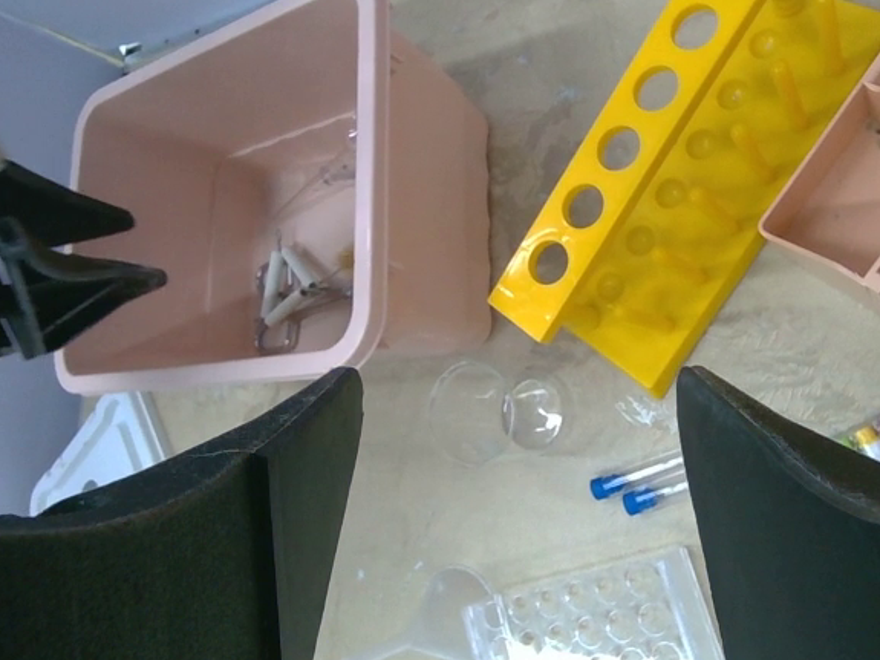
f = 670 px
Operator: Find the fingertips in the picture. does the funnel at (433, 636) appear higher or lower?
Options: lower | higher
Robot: lower
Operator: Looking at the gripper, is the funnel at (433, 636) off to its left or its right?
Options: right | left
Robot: left
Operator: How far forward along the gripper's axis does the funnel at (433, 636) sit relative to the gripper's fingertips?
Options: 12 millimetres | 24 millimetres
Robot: 24 millimetres
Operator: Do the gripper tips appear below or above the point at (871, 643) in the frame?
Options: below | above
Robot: above
